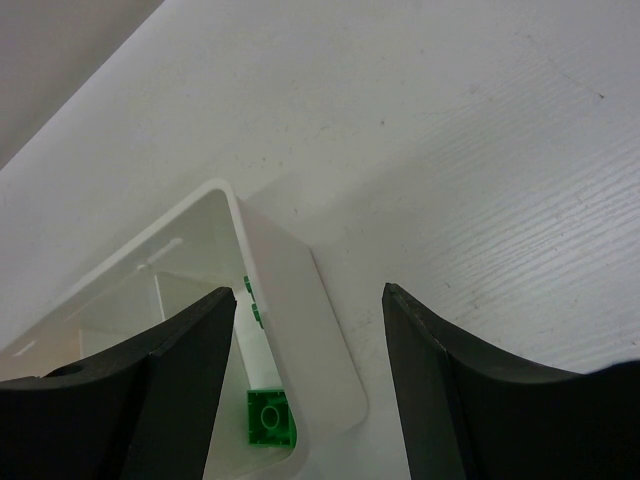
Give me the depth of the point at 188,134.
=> 14.9 in
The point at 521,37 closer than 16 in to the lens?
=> Yes
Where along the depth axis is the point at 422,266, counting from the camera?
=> 9.2 in
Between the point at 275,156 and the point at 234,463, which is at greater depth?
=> The point at 275,156
